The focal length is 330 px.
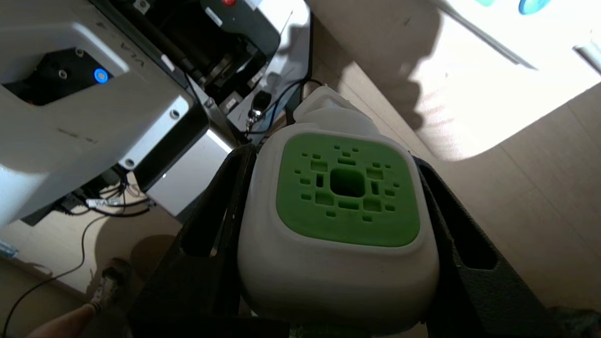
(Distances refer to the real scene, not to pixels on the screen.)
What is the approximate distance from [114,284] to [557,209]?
1688 mm

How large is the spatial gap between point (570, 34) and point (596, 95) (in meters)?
1.04

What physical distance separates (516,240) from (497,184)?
249 millimetres

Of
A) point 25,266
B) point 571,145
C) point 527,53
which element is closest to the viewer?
point 527,53

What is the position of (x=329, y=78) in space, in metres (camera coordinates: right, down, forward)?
(0.093, -0.280, 1.040)

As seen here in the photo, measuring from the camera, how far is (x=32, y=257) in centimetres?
147.6

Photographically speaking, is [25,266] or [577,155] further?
[25,266]

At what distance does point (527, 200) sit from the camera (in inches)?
45.19

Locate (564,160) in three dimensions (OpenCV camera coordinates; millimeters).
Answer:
(863, -27, 1075)

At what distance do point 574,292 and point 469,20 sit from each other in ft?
4.97

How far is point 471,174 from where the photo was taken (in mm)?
1136

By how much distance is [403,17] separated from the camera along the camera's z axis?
0.784 ft

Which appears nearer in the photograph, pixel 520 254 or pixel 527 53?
pixel 527 53

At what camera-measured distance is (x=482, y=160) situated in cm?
111.2

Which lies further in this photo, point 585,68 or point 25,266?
point 25,266

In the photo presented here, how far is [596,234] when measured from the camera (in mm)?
1163

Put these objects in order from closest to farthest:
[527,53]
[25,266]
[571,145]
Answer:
1. [527,53]
2. [571,145]
3. [25,266]

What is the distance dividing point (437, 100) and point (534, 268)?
1.32m

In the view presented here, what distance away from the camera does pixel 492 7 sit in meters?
0.22

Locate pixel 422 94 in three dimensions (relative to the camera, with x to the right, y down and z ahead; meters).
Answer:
(0.098, -0.060, 0.265)

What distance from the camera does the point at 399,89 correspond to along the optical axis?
268 millimetres

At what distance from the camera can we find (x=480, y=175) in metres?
1.13

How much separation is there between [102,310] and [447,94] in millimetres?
1525
